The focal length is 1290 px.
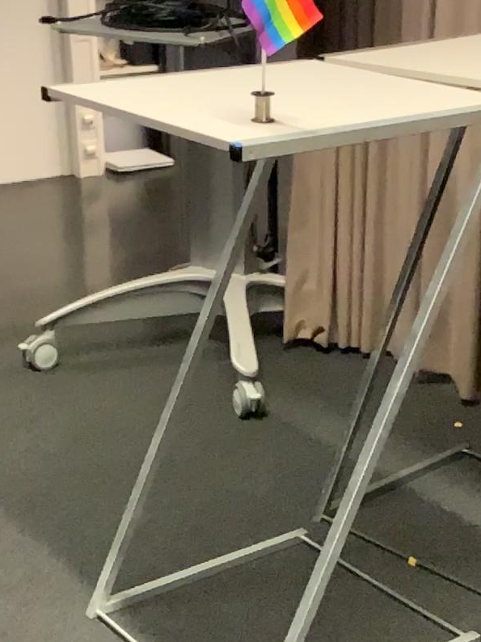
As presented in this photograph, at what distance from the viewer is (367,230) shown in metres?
4.01

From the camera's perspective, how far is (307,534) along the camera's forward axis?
2.83 meters

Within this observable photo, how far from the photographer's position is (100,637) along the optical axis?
8.69 ft

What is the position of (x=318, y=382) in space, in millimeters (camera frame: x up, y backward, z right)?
(-193, -4059, 247)

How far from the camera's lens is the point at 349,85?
244cm

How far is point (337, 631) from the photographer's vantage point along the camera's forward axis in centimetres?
264

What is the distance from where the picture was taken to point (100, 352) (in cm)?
426

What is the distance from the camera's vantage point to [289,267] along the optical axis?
427 cm

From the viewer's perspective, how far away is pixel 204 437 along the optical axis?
3.60m

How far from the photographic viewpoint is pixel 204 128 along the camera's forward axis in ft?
6.87
